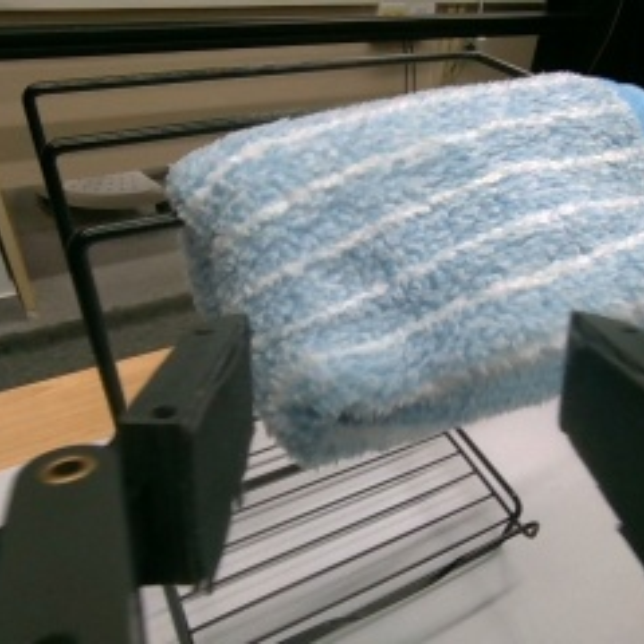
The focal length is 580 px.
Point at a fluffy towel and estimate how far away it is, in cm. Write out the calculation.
Location: (411, 226)
Edges: (403, 99), (498, 412)
Apparent span = sqrt((498 - 403)^2 + (412 - 99)^2) = 327 px
Real span: about 8.6 cm
Depth = focal length * real span / apparent span = 580 * 8.6 / 327 = 15.3 cm
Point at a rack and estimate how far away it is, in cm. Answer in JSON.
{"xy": [352, 532], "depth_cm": 36.9}
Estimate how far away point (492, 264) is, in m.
0.142
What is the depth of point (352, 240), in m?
0.143
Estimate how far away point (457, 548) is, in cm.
36.6
